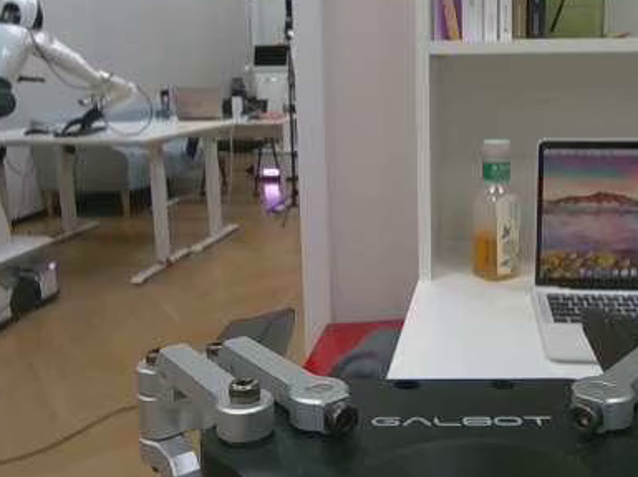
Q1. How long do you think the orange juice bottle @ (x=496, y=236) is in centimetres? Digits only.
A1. 20.0

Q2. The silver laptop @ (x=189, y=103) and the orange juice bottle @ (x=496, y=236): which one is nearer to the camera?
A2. orange juice bottle

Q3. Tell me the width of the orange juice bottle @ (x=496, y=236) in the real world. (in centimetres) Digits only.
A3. 6.4

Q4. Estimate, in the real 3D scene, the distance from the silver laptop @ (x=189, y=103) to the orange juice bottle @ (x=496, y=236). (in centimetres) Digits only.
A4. 430.0

